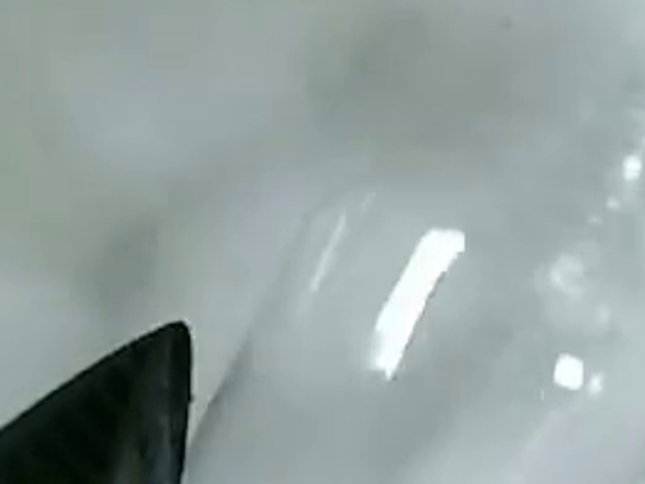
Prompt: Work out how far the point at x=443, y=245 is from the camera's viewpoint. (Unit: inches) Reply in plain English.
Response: The depth is 5.1 inches.

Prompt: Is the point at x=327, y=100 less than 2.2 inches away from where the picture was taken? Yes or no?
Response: No.

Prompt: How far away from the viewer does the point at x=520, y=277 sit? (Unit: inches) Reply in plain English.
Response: 5.2 inches from the camera.

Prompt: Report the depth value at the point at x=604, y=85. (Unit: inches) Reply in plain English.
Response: 4.9 inches.

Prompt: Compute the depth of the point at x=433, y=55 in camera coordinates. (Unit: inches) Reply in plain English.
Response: Depth: 4.7 inches.

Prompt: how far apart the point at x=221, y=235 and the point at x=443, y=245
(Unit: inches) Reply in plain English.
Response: I'd say 1.0 inches.

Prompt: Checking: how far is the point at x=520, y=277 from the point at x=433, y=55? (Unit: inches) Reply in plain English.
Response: ~1.1 inches

